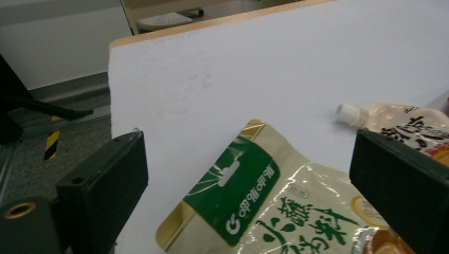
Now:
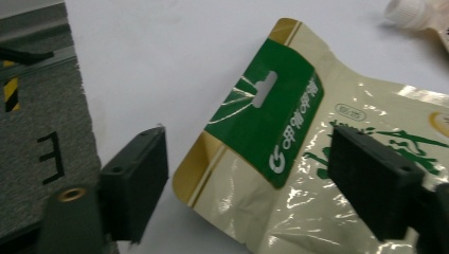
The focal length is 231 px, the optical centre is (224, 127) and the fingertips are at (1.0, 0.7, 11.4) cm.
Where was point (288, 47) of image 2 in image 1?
[252, 142]
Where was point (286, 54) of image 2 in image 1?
[250, 148]
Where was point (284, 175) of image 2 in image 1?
[238, 235]
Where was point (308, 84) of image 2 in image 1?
[265, 169]
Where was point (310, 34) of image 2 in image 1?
[273, 131]
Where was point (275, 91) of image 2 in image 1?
[236, 175]
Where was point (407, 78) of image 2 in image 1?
[346, 166]
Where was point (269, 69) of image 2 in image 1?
[234, 159]
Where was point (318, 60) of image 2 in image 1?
[276, 151]
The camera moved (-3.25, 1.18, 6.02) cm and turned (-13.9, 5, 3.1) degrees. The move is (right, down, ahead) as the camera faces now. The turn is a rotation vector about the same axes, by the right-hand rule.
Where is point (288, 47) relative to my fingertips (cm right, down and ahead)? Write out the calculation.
In image 1: (252, 142)
Lens distortion: small
Corrected for the turn = (252, 142) rotated by (13.9, -5, -3.1) degrees = (231, 85)
Disparity in x = 231 − 288 = -57 px
Pixels from centre = 231 − 224 = 7 px
Depth = (focal length × move right − pixels from centre × move ahead) ÷ disparity = (231 × (-3.25) − 7 × 6.02) ÷ (-57) = (-750.75 − 42.14) ÷ (-57) = -792.89 ÷ (-57) = 13.9 cm
Right of the camera = (x − centre x) × depth ÷ focal length = (288 − 224) × 13.9 ÷ 231 = 3.9 cm
Down from the camera = (y − centre y) × depth ÷ focal length = (47 − 127) × 13.9 ÷ 231 = -4.8 cm
From the fingertips = (right, down, depth) − fingertips = (3.9, -4.8, 13.9) − (1.0, 0.7, 11.4) = (2.9, -5.5, 2.5) cm
Between the fingers? no
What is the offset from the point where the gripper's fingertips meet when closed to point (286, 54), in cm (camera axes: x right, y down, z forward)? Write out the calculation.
In image 1: (250, 148)
Lens distortion: small
Corrected for the turn = (250, 148) rotated by (13.9, -5, -3.1) degrees = (229, 91)
Disparity in x = 229 − 286 = -57 px
Pixels from centre = 229 − 224 = 5 px
Depth = (focal length × move right − pixels from centre × move ahead) ÷ disparity = (231 × (-3.25) − 5 × 6.02) ÷ (-57) = (-750.75 − 30.1) ÷ (-57) = -780.85 ÷ (-57) = 13.7 cm
Right of the camera = (x − centre x) × depth ÷ focal length = (286 − 224) × 13.7 ÷ 231 = 3.7 cm
Down from the camera = (y − centre y) × depth ÷ focal length = (54 − 127) × 13.7 ÷ 231 = -4.3 cm
From the fingertips = (right, down, depth) − fingertips = (3.7, -4.3, 13.7) − (1.0, 0.7, 11.4) = (2.7, -5.0, 2.3) cm
Between the fingers? no
